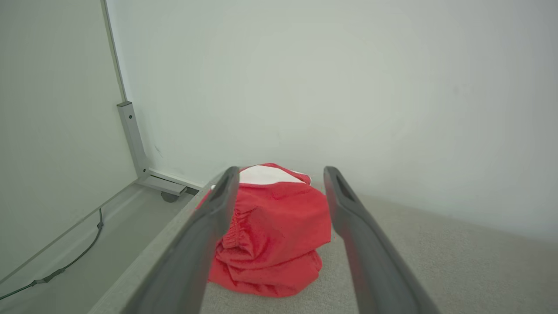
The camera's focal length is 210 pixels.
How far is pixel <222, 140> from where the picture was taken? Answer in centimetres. 66.4 cm.
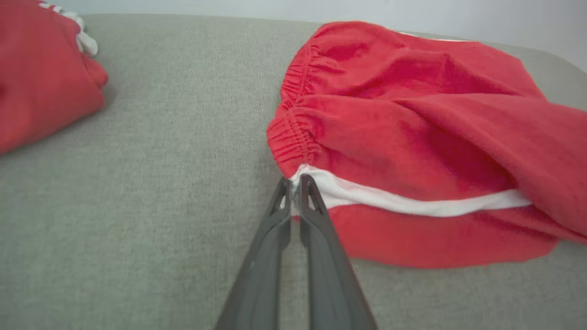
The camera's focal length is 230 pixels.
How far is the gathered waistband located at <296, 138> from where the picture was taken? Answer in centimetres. 12.8 cm.
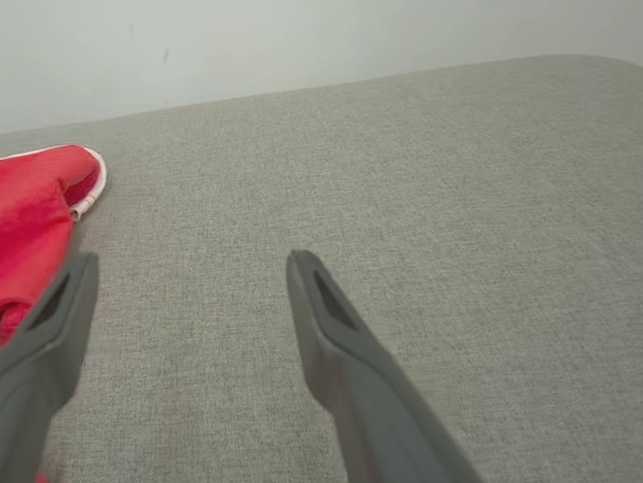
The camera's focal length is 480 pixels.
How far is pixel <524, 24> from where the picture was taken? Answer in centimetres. 55.7 cm.
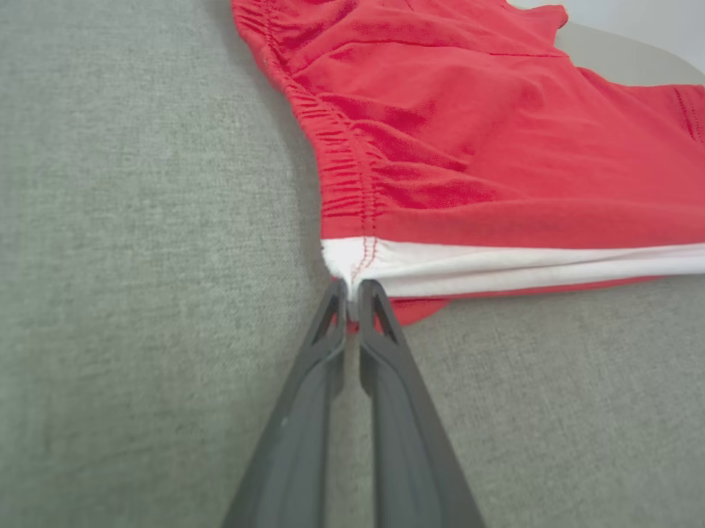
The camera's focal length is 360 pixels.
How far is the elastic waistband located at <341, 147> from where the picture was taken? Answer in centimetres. 12.5 cm.
